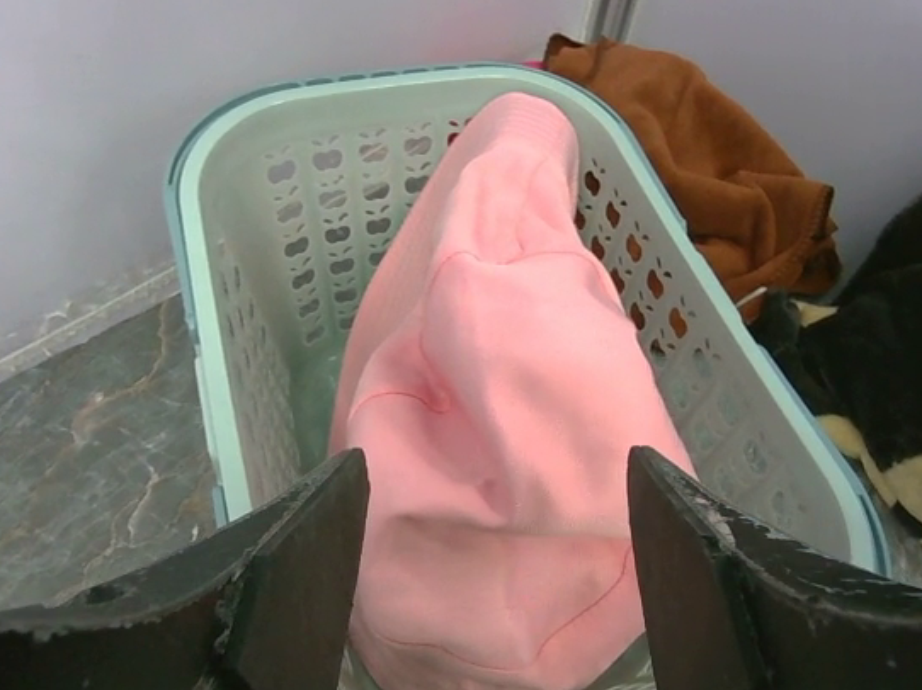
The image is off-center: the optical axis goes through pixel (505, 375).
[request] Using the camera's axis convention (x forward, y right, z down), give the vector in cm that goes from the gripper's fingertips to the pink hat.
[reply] [3.7, 0.0, -1.3]
